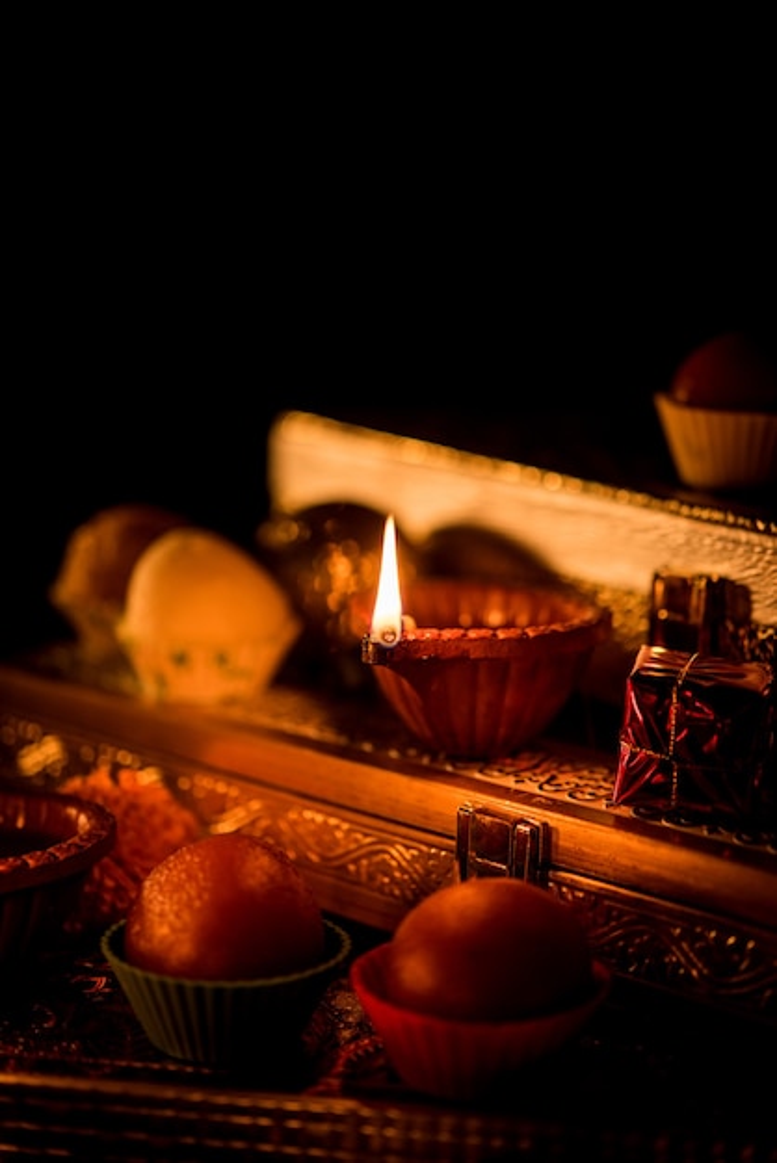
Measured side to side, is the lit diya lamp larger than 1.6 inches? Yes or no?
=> yes
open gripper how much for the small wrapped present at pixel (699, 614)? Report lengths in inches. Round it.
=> Looks like 1 inch.
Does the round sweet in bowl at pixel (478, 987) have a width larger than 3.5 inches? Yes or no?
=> no
